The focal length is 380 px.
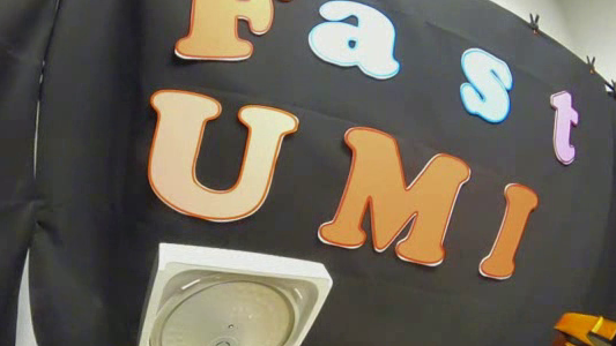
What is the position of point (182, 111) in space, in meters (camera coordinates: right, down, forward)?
(-0.273, -0.164, 0.789)

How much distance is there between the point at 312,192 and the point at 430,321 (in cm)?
53.1

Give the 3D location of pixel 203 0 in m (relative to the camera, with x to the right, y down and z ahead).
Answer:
(-0.210, -0.487, 0.793)

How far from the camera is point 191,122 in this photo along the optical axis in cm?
79.4

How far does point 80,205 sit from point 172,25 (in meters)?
0.553

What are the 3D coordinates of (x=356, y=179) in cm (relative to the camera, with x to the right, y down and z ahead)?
(11.3, 1.4, 85.3)

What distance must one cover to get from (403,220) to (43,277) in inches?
36.38

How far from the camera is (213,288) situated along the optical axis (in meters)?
0.404

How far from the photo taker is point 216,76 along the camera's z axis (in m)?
0.802

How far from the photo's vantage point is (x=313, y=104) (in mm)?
840

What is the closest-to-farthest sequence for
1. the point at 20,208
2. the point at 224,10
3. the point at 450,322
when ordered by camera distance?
the point at 20,208, the point at 224,10, the point at 450,322

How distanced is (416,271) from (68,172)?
91.0cm

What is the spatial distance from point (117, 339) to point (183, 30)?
0.944 m

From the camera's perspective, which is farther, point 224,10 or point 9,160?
point 224,10

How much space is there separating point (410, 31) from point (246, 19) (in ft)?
1.392

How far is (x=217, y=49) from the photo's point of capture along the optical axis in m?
0.800

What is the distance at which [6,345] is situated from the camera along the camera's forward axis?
615mm

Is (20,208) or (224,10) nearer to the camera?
(20,208)

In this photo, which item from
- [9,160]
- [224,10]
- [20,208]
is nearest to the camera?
[9,160]

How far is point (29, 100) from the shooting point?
2.144ft

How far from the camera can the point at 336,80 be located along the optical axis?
85.3cm

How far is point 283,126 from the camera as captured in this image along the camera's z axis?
0.821 meters

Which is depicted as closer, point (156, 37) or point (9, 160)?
point (9, 160)
